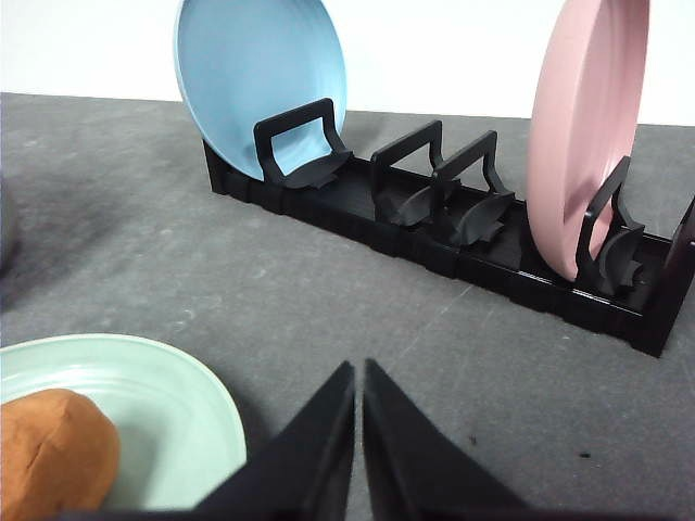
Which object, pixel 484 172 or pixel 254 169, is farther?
pixel 254 169

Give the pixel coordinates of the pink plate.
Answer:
(581, 130)

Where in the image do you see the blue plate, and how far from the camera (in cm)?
[262, 76], 47.1 cm

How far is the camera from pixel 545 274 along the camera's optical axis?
0.32 meters

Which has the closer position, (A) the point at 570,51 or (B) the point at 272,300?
(A) the point at 570,51

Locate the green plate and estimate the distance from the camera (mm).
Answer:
[175, 403], 256 mm

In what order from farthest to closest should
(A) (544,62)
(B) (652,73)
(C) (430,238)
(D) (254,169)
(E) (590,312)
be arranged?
(B) (652,73), (D) (254,169), (C) (430,238), (E) (590,312), (A) (544,62)

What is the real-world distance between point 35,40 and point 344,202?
2.117 feet

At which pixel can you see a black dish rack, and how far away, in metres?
[456, 232], 0.365 metres

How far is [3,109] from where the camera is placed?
2.412ft

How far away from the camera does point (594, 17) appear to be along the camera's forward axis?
0.23 m

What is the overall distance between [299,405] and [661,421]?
0.626ft

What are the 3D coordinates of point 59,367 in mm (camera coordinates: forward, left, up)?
(270, 163, -59)

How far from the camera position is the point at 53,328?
321 mm

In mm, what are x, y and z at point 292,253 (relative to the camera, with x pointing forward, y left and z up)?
(395, 52, 5)

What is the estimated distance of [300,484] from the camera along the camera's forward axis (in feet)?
0.24

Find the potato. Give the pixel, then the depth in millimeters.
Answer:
(54,449), 184 millimeters

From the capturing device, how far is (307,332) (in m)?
0.32

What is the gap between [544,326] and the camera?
1.051ft

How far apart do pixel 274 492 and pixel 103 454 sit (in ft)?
0.58

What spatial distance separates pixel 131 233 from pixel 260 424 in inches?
9.56

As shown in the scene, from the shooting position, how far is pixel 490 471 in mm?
234
